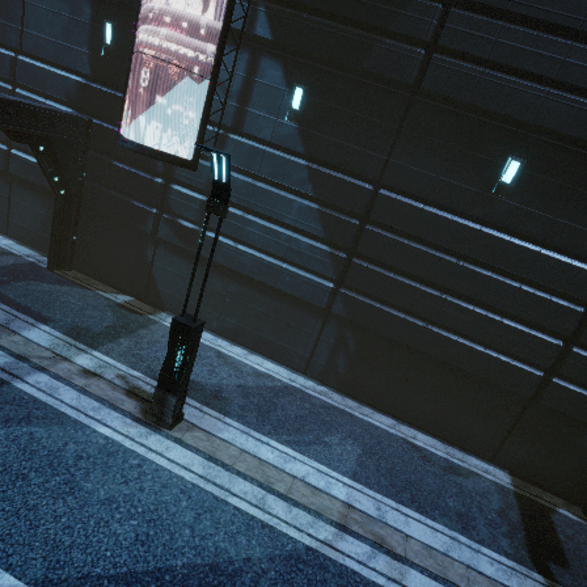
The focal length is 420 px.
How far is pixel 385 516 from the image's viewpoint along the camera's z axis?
8.31 meters

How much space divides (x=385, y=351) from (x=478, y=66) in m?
7.33

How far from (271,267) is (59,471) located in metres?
7.44

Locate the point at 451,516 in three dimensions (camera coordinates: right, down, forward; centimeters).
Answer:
(355, 503, 893)

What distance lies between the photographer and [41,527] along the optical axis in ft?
19.5

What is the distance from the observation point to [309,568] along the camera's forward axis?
6.63 m

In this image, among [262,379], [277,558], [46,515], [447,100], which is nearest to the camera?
[46,515]

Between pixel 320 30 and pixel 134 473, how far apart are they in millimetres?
10870

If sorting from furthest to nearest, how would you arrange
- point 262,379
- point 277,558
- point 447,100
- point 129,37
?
point 129,37
point 262,379
point 447,100
point 277,558

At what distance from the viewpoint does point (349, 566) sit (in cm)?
689

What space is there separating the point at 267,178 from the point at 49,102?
7640 millimetres

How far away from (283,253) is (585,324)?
7.98m

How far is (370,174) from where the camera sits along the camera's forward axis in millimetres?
11320

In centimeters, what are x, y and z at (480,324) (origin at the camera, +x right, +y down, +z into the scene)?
(491, 85, 1088)

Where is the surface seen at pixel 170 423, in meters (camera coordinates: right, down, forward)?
(-2.55, 2.74, 8.57)

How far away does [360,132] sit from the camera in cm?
1121

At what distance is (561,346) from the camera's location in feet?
34.0

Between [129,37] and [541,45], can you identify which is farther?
[129,37]

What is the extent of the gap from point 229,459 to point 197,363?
3.76 m

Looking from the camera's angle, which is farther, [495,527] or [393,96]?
[393,96]

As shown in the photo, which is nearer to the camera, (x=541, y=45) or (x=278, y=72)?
(x=541, y=45)

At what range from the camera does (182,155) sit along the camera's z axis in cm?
1269

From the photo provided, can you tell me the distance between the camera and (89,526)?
617 centimetres
